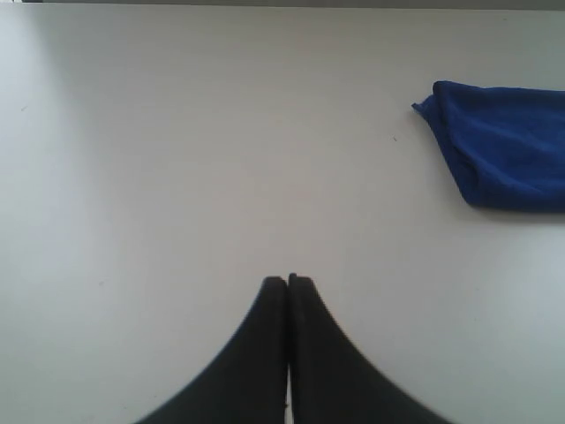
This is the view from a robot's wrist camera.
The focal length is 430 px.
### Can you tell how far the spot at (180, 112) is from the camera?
430mm

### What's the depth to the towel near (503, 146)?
383mm

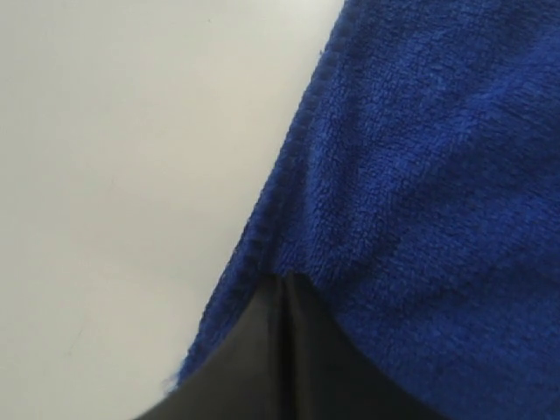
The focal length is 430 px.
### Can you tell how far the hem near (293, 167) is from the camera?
144mm

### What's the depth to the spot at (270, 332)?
86mm

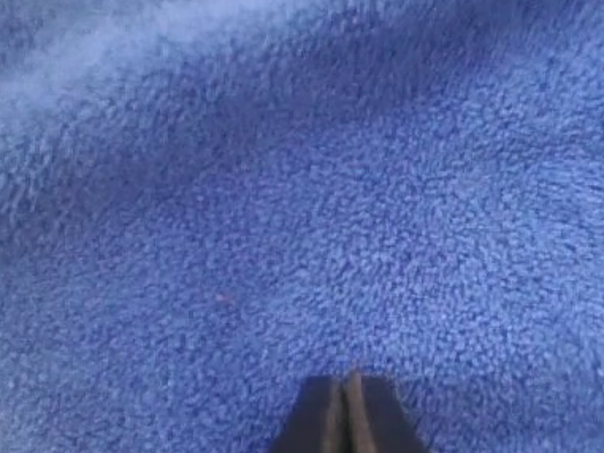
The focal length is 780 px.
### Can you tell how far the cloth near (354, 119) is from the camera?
131mm

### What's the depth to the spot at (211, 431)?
123mm

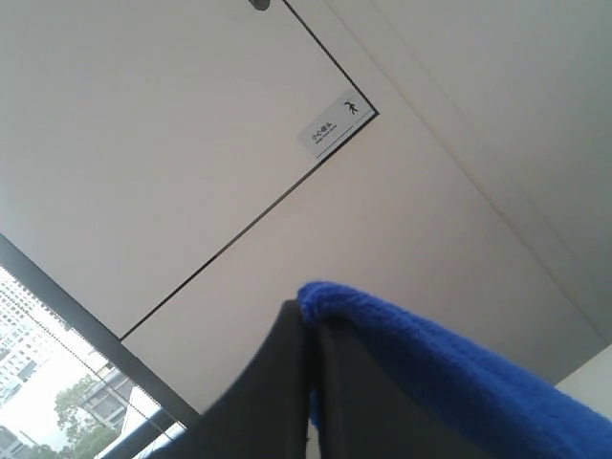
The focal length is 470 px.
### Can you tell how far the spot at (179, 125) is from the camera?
909mm

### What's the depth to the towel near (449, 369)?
103mm

